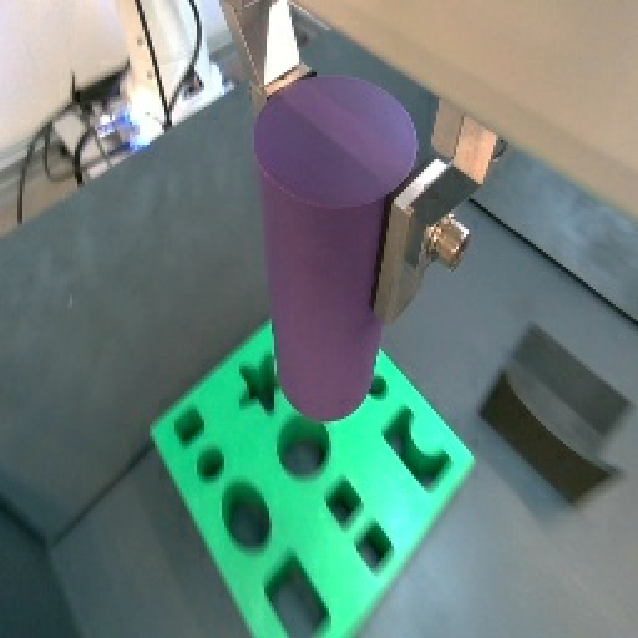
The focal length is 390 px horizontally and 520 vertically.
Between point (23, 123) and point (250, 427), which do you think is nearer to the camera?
point (250, 427)

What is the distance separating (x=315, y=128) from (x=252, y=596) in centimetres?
30.9

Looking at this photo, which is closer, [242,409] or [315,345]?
[315,345]

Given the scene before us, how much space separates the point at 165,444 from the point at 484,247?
48.7 cm

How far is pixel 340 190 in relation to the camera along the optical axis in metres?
0.11

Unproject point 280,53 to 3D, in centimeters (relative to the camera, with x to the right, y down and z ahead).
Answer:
(-1.0, -6.8, 13.0)

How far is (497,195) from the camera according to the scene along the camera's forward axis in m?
0.64

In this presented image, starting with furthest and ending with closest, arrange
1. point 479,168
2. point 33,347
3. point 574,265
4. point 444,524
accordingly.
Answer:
point 574,265 → point 444,524 → point 33,347 → point 479,168

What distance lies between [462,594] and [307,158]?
38.3cm

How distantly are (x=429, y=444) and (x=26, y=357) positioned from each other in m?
0.40

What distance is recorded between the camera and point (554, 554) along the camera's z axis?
1.288ft

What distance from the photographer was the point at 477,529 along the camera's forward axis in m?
0.40

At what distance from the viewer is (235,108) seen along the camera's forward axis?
1.545 ft

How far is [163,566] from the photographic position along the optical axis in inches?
15.15

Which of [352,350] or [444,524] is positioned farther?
[444,524]

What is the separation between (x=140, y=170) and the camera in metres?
0.42

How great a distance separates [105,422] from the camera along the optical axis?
16.19 inches

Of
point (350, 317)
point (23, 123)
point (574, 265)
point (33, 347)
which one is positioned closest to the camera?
point (350, 317)

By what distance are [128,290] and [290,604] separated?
0.960ft

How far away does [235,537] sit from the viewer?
396 mm

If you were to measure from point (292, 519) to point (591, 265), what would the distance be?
515 millimetres

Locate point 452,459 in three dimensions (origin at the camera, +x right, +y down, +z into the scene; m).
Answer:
(0.139, 0.103, 0.385)

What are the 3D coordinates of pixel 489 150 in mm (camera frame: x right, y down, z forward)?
(45, -32, 98)
